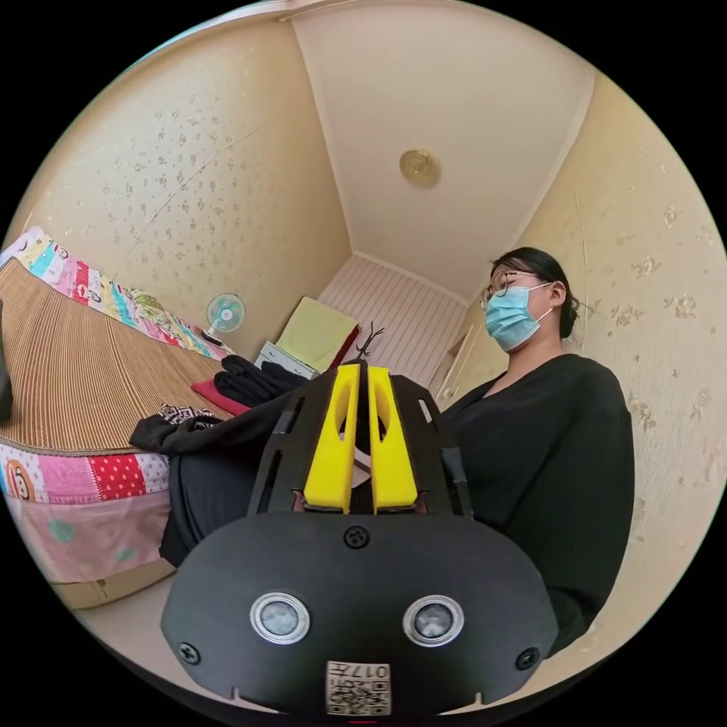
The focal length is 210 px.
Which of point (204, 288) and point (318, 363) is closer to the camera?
point (204, 288)

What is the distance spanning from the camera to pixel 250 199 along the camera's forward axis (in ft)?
5.346

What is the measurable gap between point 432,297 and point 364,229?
1.702 m

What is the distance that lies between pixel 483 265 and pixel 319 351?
107.95 inches

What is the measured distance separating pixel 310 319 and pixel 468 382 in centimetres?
259.8

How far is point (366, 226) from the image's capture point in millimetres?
3102

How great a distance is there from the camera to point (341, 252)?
362.7cm

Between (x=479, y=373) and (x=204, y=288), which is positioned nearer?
(x=479, y=373)

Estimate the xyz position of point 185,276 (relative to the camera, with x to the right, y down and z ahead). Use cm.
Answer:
(-179.1, -92.7, 153.9)

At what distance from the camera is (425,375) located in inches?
133.89

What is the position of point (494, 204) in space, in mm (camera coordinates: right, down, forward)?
(1389, -1799, 1655)

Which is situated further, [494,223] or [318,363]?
[318,363]

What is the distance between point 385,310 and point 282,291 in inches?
68.04

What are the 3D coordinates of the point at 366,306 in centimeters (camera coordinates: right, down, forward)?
(-0.1, -112.0, 364.4)

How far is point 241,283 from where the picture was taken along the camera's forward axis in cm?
222.8

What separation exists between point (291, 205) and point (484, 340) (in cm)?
270.5

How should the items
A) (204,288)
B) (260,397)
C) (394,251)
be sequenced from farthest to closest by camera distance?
1. (394,251)
2. (204,288)
3. (260,397)

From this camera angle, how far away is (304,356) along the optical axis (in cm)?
322.4

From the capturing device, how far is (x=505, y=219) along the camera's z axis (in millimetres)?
1736

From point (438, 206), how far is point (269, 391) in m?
2.771

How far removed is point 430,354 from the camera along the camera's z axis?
3457 millimetres

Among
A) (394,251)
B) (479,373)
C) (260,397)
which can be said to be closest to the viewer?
(260,397)

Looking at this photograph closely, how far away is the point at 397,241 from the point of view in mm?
3119
